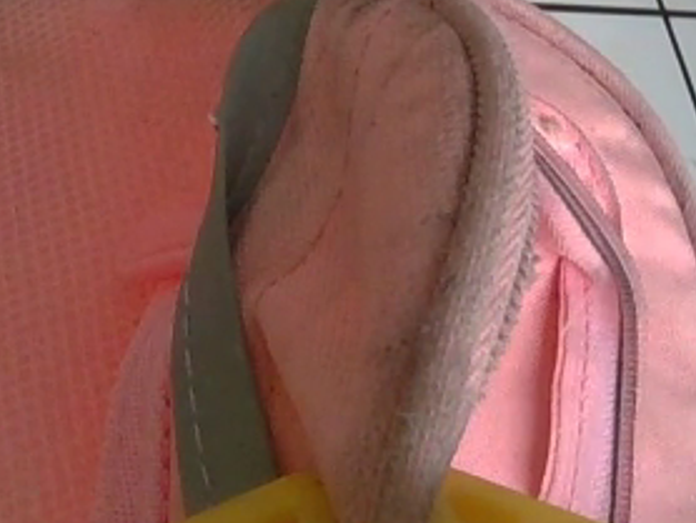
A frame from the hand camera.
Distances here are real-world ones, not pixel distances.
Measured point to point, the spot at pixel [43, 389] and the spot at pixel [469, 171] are 13.5cm apart.
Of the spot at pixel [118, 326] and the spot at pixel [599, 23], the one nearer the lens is the spot at pixel [118, 326].
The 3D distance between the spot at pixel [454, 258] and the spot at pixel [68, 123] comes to 15.4cm.
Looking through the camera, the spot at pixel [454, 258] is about 8.6cm away.
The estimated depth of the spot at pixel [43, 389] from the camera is 20.0cm.
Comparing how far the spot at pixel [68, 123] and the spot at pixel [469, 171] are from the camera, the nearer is the spot at pixel [469, 171].
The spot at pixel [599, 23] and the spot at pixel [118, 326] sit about 28.8cm from each other.
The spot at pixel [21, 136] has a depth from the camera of 21.7cm.
